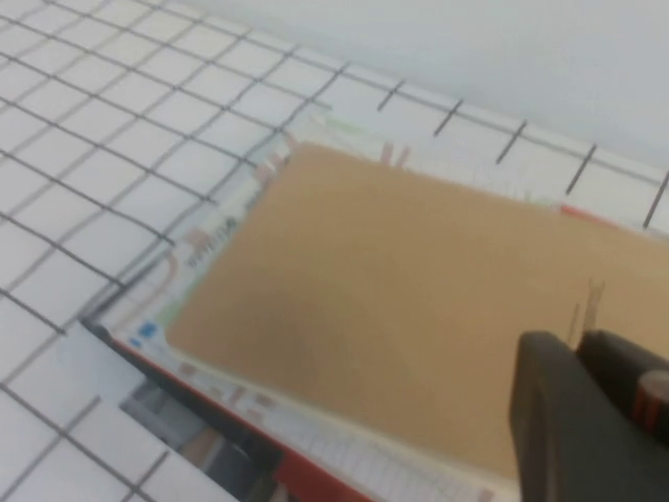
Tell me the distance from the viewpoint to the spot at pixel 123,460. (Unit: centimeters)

29.2 cm from the camera.

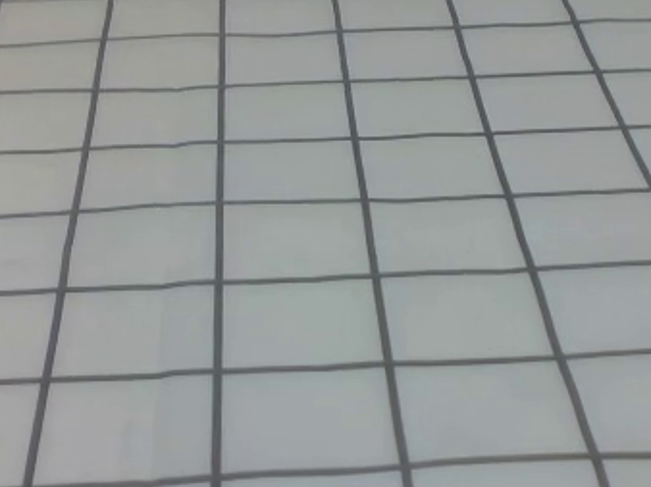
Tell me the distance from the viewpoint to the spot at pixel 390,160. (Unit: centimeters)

40.4 cm from the camera.

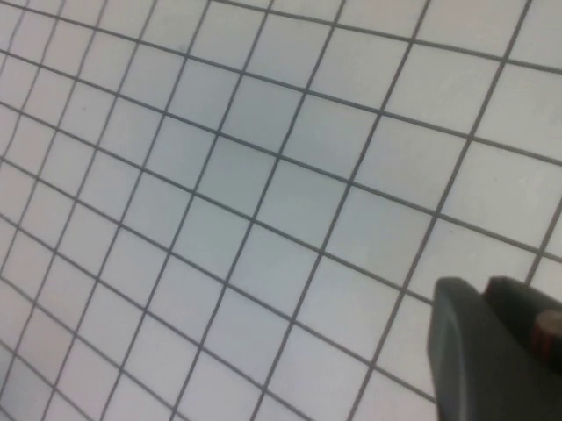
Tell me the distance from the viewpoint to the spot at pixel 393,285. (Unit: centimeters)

27.3 cm from the camera.

